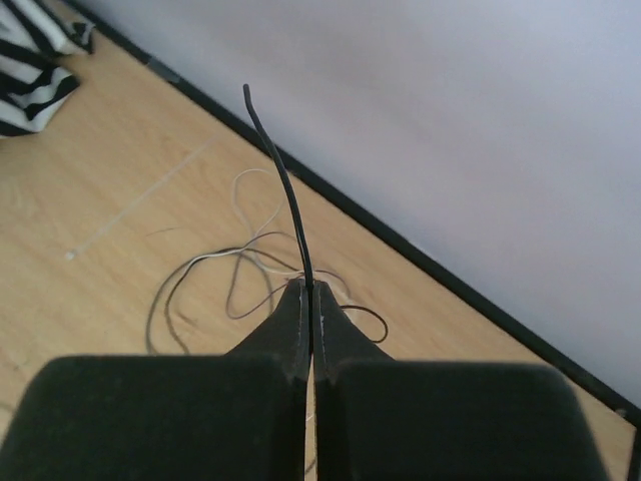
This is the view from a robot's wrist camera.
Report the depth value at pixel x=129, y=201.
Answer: ~18.5 inches.
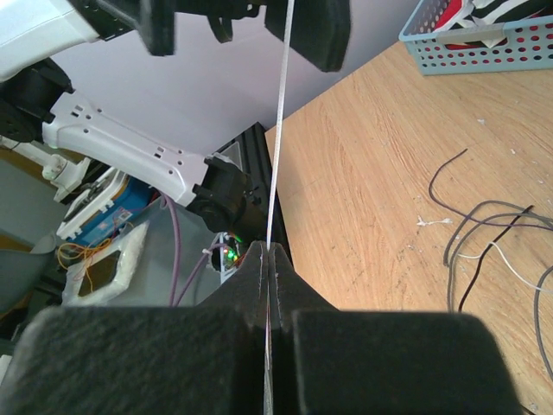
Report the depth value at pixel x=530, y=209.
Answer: ~13.8 inches.
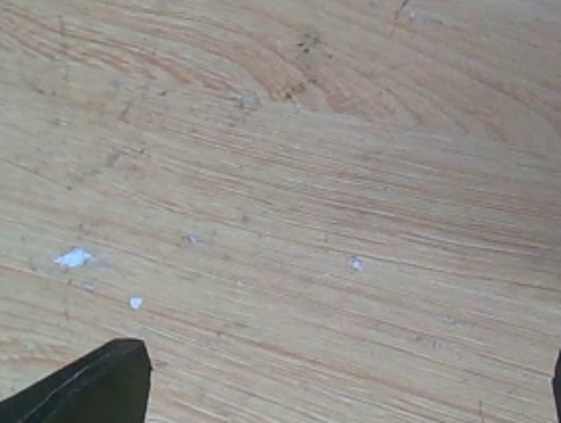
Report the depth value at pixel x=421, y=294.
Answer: ~10.9 inches.
